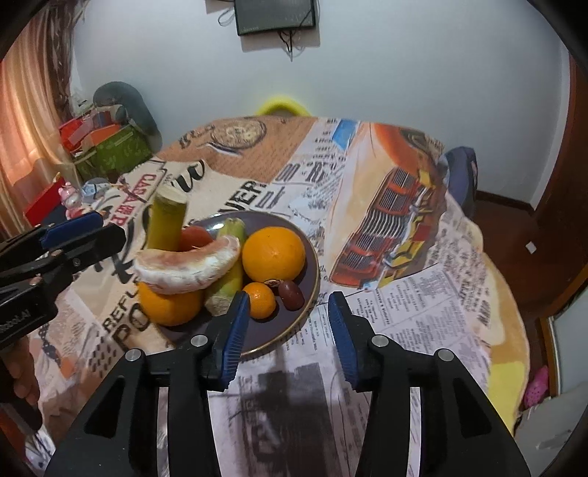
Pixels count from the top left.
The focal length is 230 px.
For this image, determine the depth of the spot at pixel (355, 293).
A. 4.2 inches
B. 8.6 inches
B
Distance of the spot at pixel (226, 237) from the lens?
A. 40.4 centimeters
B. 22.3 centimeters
B
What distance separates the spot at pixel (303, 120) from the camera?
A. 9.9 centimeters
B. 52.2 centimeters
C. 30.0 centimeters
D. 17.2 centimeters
B
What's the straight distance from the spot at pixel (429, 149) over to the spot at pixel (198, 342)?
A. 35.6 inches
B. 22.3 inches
B
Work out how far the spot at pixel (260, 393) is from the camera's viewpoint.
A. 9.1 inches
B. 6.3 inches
B
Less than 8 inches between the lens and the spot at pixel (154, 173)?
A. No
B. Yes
A
